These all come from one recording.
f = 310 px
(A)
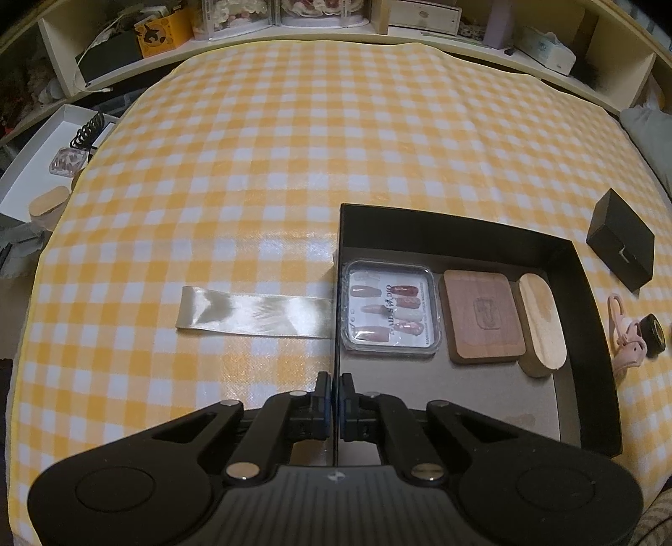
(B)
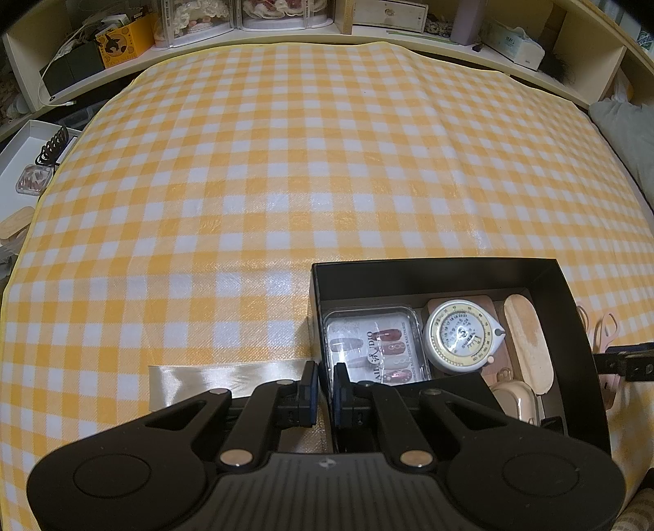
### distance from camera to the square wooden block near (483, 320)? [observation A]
I'd estimate 22.0 cm.

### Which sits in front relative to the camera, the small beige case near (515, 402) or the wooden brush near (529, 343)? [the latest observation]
The closer one is the small beige case.

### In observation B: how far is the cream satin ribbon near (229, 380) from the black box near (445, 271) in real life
About 16.2 cm.

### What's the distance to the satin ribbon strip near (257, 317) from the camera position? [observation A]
It's roughly 22.4 cm from the lens.

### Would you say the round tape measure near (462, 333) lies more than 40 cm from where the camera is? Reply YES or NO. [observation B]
NO

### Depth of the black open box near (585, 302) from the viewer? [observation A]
I'd estimate 19.4 cm.

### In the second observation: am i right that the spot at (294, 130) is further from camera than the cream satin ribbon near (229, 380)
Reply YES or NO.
YES

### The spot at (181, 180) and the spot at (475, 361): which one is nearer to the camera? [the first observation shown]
The spot at (475, 361) is closer to the camera.

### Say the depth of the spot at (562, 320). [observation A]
Roughly 22.2 cm.

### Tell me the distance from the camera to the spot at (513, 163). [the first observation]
The depth is 31.9 cm.

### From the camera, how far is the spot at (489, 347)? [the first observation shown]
I'd estimate 21.1 cm.

